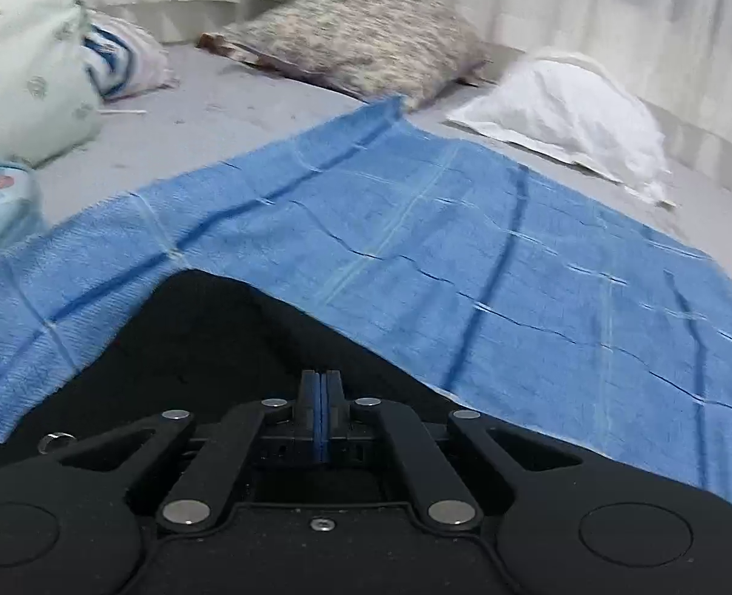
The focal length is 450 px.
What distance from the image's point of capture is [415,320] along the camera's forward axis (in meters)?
0.301

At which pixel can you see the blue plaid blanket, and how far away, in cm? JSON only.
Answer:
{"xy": [476, 252], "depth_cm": 37.5}

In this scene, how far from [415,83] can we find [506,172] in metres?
0.348

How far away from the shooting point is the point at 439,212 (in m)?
0.415

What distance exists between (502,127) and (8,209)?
766 mm

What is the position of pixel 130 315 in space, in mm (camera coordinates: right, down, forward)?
(-139, 12, 242)

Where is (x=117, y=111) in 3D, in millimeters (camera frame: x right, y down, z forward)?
(-379, -284, 576)

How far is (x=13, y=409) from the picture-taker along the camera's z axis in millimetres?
174

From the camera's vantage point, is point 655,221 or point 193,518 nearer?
point 193,518

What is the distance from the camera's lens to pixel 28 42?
326 millimetres

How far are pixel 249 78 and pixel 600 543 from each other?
36.96 inches

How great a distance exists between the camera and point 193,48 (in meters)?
1.081

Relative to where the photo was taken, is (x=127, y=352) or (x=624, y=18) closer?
(x=127, y=352)

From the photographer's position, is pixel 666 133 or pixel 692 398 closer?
pixel 692 398

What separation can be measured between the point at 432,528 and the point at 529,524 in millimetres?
15

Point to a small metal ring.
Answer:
[52,438]

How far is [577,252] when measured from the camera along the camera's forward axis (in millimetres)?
420

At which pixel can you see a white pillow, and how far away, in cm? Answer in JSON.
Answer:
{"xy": [566, 113], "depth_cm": 72.3}

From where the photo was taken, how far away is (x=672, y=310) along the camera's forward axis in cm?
37.2

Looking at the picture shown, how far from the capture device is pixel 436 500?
0.214ft

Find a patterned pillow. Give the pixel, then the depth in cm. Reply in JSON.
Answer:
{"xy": [355, 40], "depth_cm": 76.9}
